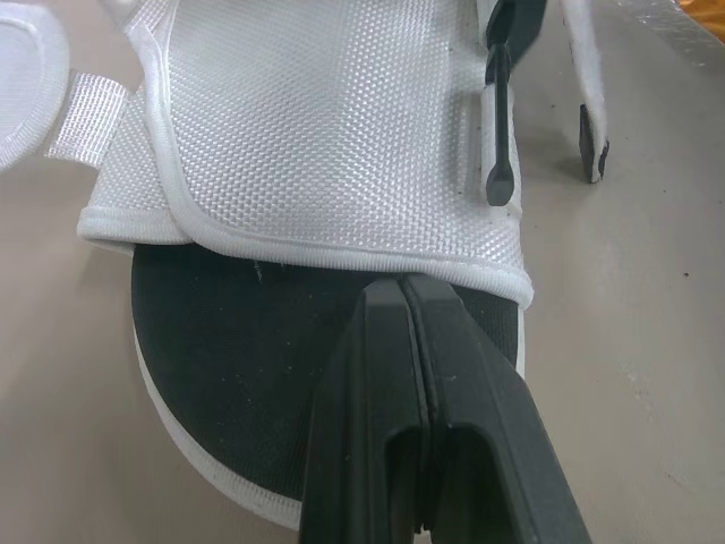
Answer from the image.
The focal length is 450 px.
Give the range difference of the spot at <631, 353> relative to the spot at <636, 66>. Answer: About -9.6 centimeters.
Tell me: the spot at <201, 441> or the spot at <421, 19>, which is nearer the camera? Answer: The spot at <201, 441>.
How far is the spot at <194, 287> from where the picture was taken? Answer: About 10.9 centimeters.
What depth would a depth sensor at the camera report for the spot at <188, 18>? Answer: About 13.0 centimeters.
